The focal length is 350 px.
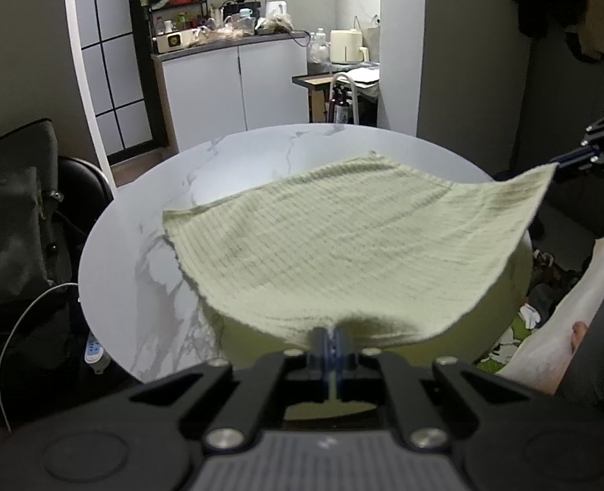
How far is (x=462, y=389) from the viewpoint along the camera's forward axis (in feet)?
0.233

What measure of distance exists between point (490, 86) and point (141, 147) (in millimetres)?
2382

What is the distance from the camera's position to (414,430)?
5.9 cm

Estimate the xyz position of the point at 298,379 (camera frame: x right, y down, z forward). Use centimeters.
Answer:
(-0.1, 3.8, 9.2)

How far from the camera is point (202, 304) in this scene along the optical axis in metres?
0.289

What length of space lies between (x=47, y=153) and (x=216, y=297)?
61.9cm

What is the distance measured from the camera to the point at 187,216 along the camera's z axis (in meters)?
0.381

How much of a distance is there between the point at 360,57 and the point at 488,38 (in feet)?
3.571

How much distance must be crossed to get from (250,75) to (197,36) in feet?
1.434

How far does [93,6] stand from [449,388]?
8.927 ft

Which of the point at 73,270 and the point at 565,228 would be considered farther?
the point at 565,228

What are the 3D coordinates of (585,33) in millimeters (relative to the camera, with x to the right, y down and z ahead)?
(1264, -996, 943)

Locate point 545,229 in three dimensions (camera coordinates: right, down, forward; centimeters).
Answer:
(125.2, -9.5, 146.8)

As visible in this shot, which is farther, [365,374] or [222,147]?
[222,147]

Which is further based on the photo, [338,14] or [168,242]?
[338,14]

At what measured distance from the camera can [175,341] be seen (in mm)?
259

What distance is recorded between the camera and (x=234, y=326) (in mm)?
261

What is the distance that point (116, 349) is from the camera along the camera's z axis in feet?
0.823

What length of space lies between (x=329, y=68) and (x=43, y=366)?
2329 mm

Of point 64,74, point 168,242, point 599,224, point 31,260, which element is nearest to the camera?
point 168,242

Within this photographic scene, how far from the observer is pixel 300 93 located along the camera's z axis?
2244 mm

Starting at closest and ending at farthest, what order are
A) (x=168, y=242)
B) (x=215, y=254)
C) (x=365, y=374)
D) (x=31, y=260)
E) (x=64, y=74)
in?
(x=365, y=374), (x=215, y=254), (x=168, y=242), (x=31, y=260), (x=64, y=74)

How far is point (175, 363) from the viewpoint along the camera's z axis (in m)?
0.242
